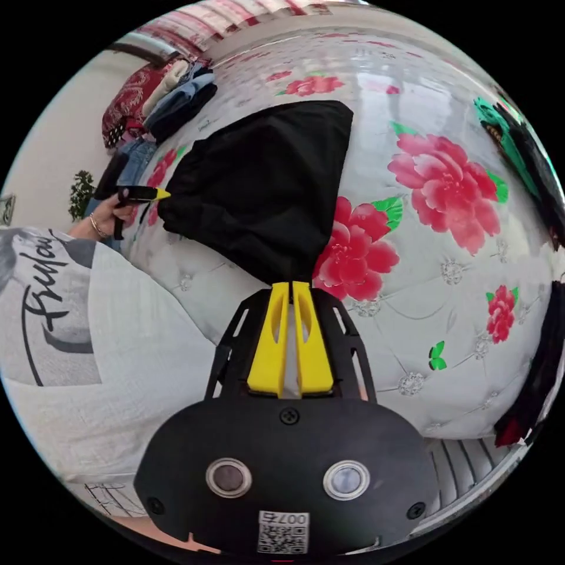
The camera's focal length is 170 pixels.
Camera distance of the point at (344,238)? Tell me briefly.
Roughly 18.6 centimetres.
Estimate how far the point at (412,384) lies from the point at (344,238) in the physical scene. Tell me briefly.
About 19.9 centimetres.
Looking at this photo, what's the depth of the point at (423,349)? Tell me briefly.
About 14.5 centimetres from the camera.
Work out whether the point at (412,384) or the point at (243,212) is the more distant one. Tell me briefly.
Looks like the point at (243,212).
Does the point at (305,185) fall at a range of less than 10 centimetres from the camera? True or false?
False
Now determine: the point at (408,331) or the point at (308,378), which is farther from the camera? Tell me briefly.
The point at (408,331).
